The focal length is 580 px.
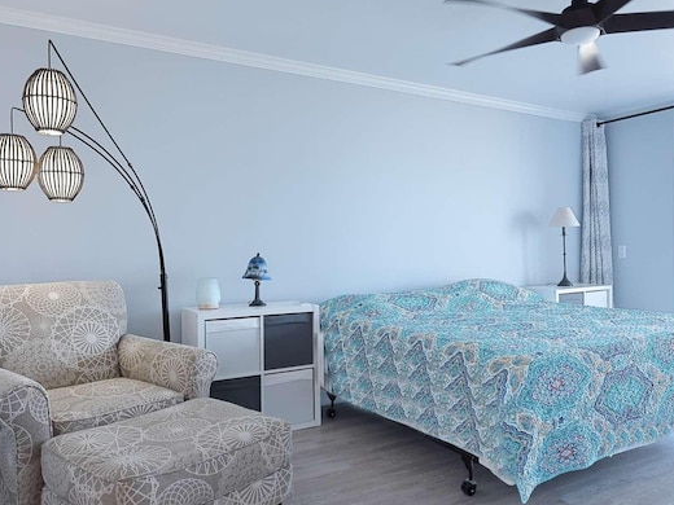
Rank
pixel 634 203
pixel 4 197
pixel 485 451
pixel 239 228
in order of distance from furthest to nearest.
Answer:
1. pixel 634 203
2. pixel 239 228
3. pixel 4 197
4. pixel 485 451

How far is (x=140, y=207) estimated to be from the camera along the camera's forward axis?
3.45 meters

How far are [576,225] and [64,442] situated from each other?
4.19m

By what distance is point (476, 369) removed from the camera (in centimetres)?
243

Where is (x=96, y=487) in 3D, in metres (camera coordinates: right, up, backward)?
(-0.70, -0.69, -1.74)

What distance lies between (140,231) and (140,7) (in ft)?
3.99

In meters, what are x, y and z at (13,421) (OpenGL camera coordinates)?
(-1.08, -0.56, -1.99)

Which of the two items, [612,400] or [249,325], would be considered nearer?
[612,400]

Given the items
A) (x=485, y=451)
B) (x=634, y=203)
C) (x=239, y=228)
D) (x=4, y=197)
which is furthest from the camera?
(x=634, y=203)

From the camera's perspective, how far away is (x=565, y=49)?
3.58 metres

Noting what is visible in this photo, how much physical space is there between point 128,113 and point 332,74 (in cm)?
139

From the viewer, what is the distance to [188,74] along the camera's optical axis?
3590 millimetres

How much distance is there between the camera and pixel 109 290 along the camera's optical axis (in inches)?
119

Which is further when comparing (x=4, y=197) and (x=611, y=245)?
(x=611, y=245)

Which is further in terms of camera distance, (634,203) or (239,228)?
(634,203)

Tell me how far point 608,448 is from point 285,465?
136 centimetres

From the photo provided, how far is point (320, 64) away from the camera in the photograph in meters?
3.91

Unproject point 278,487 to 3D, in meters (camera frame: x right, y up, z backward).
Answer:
(-0.21, -0.84, -2.10)

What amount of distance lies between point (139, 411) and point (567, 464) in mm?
1710

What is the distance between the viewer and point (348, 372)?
343 centimetres

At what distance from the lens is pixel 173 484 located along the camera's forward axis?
1.78 metres

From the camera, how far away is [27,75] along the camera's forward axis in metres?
3.18

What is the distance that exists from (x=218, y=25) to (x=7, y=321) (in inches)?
73.6
